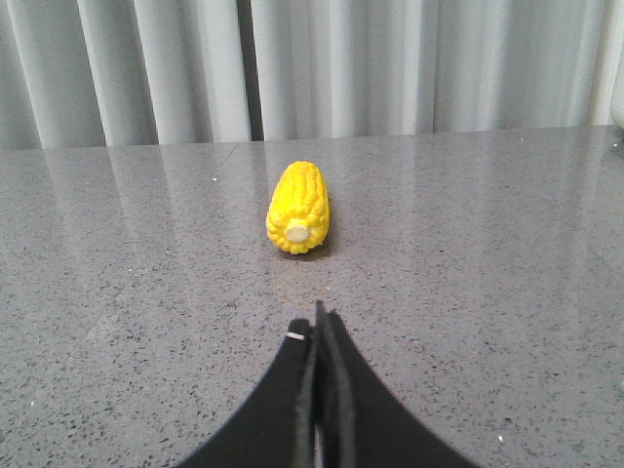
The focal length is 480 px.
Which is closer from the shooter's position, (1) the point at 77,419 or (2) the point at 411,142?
(1) the point at 77,419

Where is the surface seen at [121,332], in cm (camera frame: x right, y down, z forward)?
(-11.5, 6.8, 29.6)

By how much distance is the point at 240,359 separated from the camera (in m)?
0.266

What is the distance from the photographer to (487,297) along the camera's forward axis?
309mm

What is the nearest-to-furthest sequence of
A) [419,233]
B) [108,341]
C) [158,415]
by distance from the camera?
[158,415], [108,341], [419,233]

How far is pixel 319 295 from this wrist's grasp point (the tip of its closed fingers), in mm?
208

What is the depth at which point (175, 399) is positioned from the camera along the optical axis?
24.1 centimetres

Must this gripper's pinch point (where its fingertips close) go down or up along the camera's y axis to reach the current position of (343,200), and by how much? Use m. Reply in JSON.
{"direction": "up", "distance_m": 0.055}

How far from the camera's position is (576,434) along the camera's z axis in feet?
0.682

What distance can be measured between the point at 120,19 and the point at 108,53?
0.177 ft

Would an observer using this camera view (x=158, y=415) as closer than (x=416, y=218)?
Yes

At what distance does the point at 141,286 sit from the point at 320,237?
0.136 m

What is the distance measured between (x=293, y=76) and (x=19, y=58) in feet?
1.394

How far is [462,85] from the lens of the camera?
73.6 cm

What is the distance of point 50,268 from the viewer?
383 mm

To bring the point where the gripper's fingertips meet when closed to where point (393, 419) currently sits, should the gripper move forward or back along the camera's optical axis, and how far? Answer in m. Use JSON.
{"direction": "back", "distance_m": 0.045}

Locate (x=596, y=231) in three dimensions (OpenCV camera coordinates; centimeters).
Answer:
(23.2, 0.7, 39.2)

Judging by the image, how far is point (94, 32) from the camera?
0.724 metres

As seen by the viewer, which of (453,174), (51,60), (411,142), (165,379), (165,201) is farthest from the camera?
(51,60)

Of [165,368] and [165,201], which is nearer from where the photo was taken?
[165,368]

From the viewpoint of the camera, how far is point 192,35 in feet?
2.445

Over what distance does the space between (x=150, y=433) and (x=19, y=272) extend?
0.227 m

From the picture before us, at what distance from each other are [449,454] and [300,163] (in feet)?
1.417

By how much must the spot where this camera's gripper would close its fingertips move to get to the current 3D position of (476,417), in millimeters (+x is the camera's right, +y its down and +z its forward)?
(73, 57, 103)

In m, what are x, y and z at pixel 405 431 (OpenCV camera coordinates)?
(0.014, 0.029, 0.068)

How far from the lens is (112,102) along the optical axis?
2.527 ft

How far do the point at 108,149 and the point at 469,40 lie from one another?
574mm
